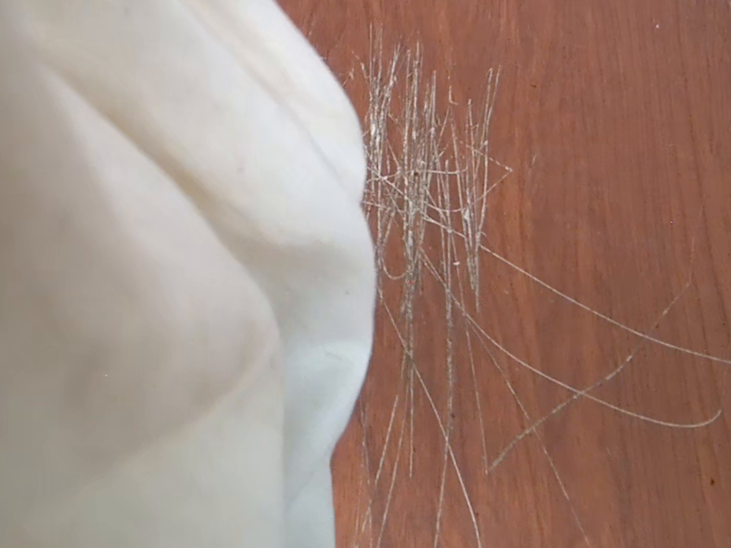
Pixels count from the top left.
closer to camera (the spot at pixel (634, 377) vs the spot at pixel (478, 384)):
spot at pixel (478, 384)
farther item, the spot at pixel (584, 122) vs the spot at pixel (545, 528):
spot at pixel (584, 122)
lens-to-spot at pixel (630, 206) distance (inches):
11.2
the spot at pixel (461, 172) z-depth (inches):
9.5
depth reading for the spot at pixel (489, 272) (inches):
9.4
